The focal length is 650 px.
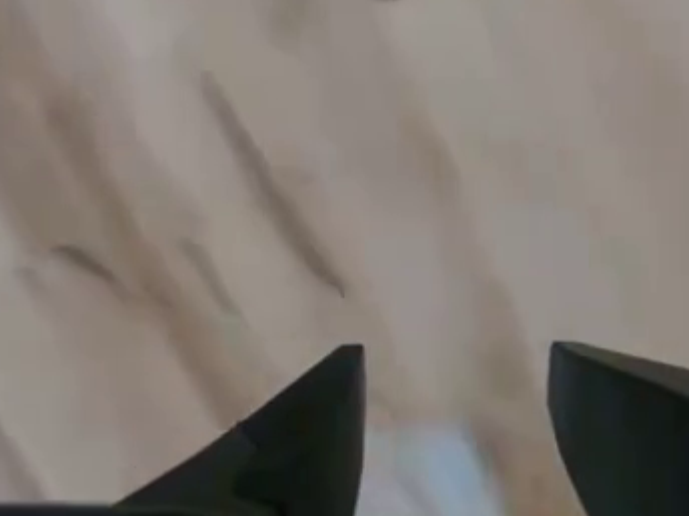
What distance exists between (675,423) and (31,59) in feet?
0.837

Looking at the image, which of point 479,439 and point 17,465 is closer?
point 479,439

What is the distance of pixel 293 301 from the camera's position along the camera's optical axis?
0.868 feet

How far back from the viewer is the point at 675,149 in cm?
23.2

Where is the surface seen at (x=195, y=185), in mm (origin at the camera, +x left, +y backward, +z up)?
(57, -257, 28)

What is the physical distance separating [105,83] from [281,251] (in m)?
0.091

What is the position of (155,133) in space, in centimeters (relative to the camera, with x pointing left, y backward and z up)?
(7.2, -25.3, 4.8)

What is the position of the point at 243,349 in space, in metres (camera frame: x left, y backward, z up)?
(0.041, -0.273, -0.038)

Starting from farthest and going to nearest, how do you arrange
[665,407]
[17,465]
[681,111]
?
[17,465] > [681,111] > [665,407]

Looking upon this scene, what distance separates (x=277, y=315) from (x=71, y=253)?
0.285 feet

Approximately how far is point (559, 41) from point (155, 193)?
0.163m

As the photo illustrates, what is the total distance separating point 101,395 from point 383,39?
0.189 m

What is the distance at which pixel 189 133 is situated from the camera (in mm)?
252

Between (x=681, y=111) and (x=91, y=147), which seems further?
(x=91, y=147)

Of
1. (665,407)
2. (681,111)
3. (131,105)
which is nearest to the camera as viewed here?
(665,407)

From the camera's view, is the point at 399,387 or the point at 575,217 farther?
the point at 399,387

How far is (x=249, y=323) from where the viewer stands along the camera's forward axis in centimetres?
26.9

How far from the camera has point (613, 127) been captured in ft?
0.762

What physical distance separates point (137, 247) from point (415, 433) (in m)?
0.138

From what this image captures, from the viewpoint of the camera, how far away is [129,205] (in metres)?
0.262

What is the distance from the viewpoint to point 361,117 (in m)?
0.242

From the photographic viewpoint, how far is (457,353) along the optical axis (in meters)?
0.262

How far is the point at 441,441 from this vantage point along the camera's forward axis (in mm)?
274
